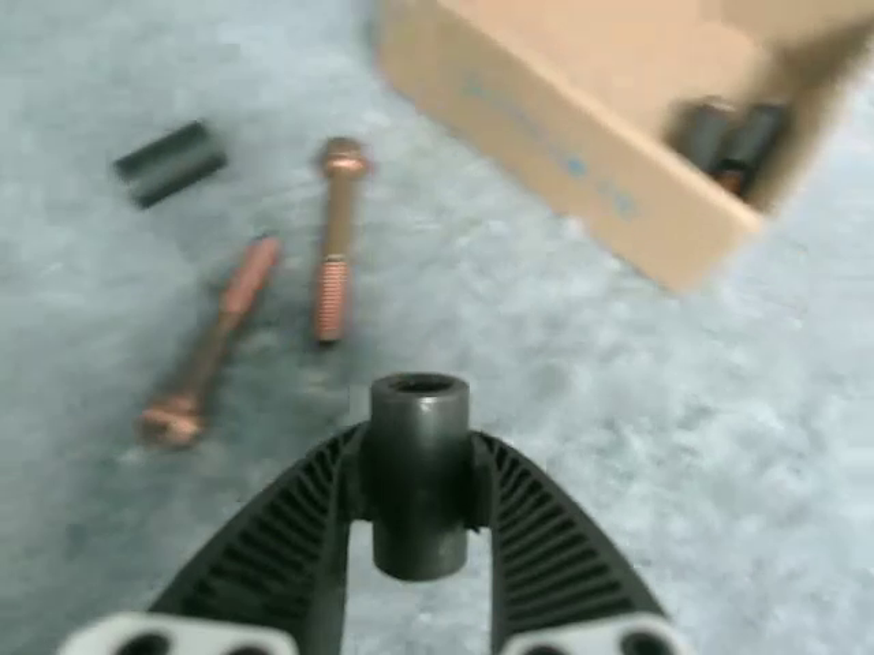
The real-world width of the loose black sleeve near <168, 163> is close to 0.8 in.
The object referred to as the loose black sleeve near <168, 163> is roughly 1.3 in long.
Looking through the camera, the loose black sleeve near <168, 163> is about 8.2 in away.
